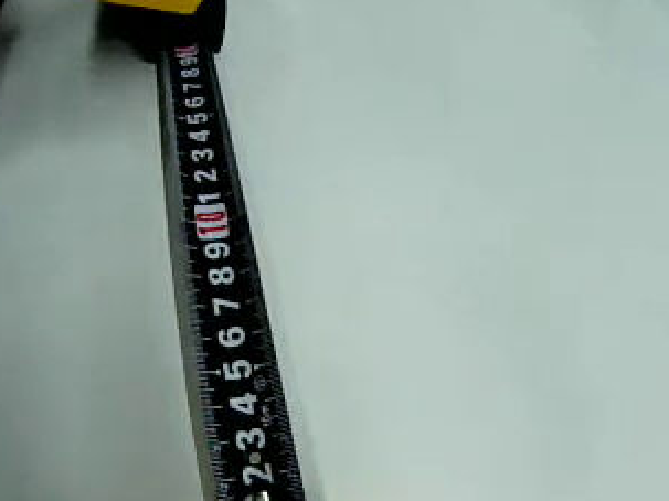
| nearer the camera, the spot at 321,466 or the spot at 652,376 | the spot at 321,466 |
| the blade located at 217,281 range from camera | 137 millimetres |
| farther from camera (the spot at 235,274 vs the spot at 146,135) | the spot at 146,135 |
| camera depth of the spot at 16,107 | 177 millimetres |
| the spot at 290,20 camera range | 221 millimetres |
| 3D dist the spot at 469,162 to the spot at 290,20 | 116 millimetres |
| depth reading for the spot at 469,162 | 189 millimetres |
